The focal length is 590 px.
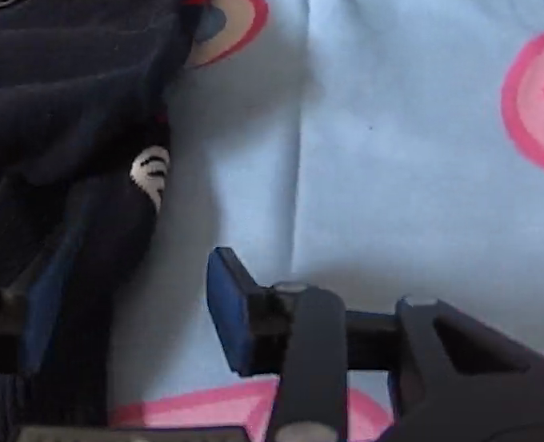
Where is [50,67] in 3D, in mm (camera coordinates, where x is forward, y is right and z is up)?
(240, -95, 66)

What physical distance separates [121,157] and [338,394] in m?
0.139

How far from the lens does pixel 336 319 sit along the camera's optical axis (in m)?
0.092

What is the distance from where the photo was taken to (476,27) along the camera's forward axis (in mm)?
208

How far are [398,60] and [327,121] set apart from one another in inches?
1.49

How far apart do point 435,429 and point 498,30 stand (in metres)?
0.181

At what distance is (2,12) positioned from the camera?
1.022 feet

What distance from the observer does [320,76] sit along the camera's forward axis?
0.703 feet

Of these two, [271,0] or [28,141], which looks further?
[271,0]

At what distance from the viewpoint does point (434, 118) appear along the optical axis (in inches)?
7.44

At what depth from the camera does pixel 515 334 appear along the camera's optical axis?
5.58 inches

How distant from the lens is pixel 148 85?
204mm

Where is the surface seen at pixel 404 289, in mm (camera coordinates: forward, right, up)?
(157, 36, -19)

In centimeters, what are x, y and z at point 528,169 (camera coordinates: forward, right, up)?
(16.8, 7.8, 1.2)

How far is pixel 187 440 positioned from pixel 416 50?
18.2 centimetres

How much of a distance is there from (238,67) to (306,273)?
0.100m

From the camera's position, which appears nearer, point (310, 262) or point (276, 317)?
point (276, 317)

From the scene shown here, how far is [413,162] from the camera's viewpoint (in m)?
0.181

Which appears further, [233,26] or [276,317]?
[233,26]

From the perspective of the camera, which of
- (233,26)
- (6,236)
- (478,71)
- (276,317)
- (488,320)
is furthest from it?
(233,26)

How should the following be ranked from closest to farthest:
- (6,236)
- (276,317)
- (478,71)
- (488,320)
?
(276,317)
(488,320)
(6,236)
(478,71)

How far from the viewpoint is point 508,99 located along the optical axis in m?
0.185

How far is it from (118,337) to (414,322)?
10.1 centimetres
